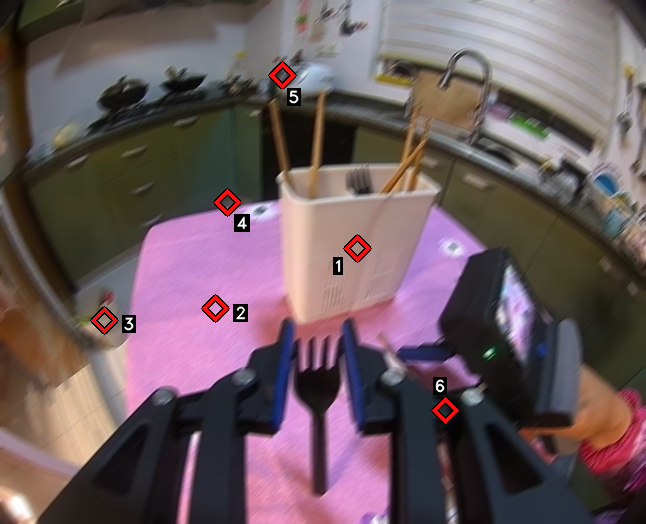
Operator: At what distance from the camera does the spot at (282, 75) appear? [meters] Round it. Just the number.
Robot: 1.19
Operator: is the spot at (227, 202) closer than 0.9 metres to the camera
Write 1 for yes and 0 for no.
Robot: 0
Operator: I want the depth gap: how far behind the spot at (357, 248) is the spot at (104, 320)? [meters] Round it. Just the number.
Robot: 0.57
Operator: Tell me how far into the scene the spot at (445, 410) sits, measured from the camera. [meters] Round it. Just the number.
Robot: 0.07
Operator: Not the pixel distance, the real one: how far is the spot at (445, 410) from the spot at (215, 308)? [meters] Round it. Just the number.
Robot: 0.28
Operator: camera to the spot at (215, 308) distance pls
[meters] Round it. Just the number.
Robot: 0.30
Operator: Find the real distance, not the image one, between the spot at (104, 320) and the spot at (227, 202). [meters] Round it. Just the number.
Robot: 1.19
